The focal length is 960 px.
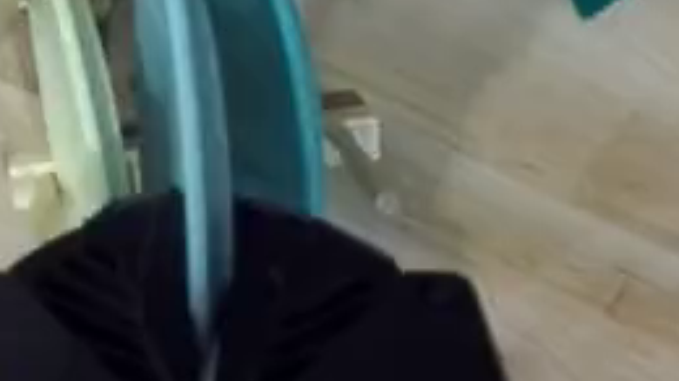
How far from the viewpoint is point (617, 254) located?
38.9cm

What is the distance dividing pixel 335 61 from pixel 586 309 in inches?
5.74

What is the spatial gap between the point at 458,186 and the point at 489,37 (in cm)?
5.6

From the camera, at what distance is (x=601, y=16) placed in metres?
0.351

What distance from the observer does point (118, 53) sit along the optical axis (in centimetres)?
28.6

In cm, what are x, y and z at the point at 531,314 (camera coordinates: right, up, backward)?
(7.3, -4.8, -39.0)

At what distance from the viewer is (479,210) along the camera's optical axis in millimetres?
368

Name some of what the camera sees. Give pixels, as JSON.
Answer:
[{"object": "light blue plate", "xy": [173, 84]}]

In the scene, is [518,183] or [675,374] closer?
[518,183]

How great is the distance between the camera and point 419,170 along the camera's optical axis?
0.357m

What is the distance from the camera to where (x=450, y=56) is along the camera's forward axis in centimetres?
34.3

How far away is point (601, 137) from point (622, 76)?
2.3 cm

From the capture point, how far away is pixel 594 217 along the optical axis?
38.0 centimetres

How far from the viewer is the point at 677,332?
40.8cm

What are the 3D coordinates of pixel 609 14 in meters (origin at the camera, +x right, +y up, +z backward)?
(0.093, 0.062, -0.351)
